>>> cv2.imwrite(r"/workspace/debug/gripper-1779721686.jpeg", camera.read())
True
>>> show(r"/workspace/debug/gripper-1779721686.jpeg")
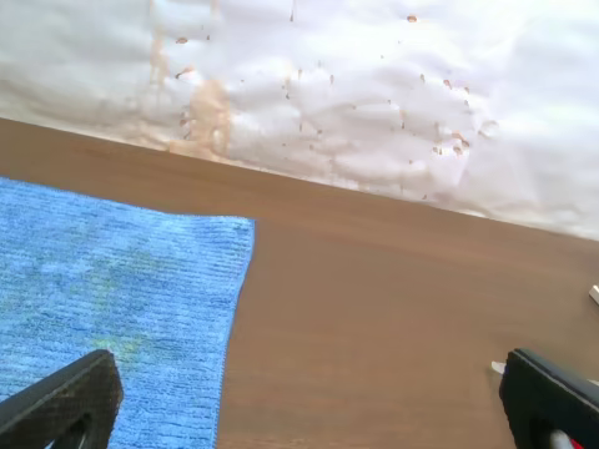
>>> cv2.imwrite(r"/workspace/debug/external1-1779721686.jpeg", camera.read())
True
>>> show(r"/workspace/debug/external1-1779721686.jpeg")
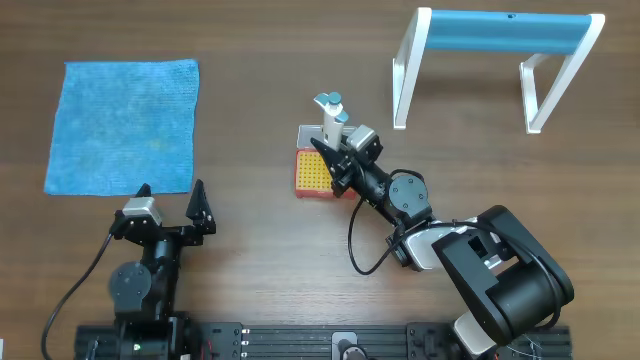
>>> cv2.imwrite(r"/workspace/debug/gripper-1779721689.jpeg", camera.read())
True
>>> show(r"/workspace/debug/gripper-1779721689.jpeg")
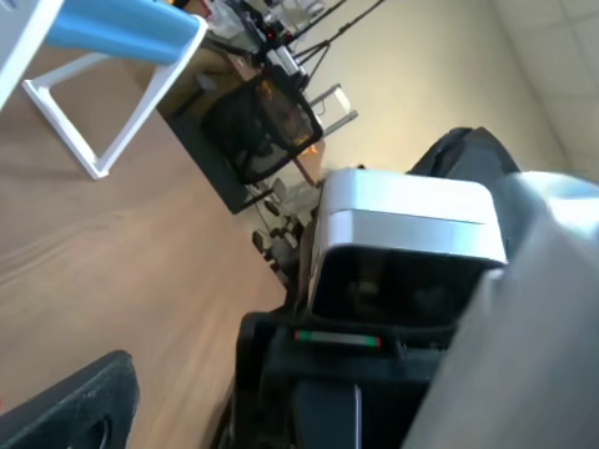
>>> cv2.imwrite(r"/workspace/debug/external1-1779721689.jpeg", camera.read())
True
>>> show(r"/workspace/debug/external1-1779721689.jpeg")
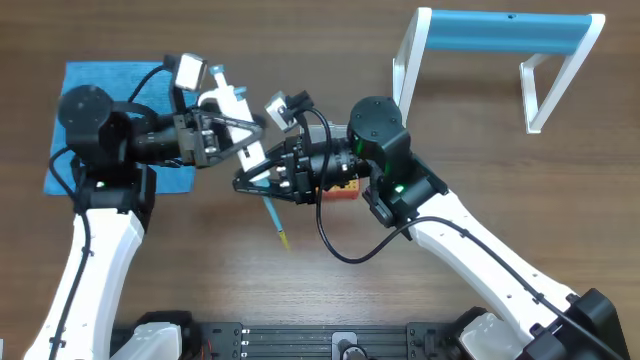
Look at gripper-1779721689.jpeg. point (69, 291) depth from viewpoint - 19.0in
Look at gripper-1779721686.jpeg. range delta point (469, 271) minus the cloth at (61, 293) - 6.8in
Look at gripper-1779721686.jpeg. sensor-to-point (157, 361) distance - 11.2in
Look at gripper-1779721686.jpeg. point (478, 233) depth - 23.1in
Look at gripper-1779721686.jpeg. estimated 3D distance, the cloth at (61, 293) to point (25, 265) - 2.0in
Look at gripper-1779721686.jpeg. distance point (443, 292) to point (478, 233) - 7.4in
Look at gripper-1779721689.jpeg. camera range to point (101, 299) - 20.3in
